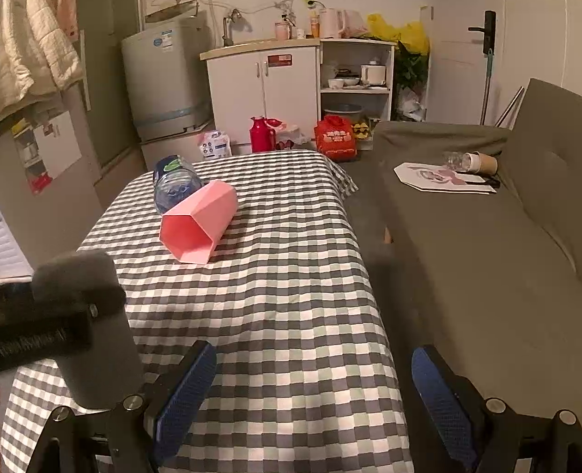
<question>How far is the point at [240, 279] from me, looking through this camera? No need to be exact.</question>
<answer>The z-distance from the camera to the point at [240, 279] is 272 mm.</answer>
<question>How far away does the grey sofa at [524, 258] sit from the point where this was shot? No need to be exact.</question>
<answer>The grey sofa at [524, 258] has a depth from the camera of 537 mm.</answer>
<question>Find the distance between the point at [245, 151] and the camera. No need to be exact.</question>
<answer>From the viewpoint of this photo, the point at [245, 151] is 1930 mm away.</answer>
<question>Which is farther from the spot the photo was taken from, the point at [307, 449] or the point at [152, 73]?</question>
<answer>From the camera's viewpoint, the farther of the point at [307, 449] and the point at [152, 73] is the point at [152, 73].</answer>
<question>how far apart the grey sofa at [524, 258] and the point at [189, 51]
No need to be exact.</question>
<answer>A straight line from the grey sofa at [524, 258] to the point at [189, 51] would be 2012 mm long.</answer>
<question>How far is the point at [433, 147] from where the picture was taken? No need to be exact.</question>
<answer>The point at [433, 147] is at a depth of 922 mm.</answer>
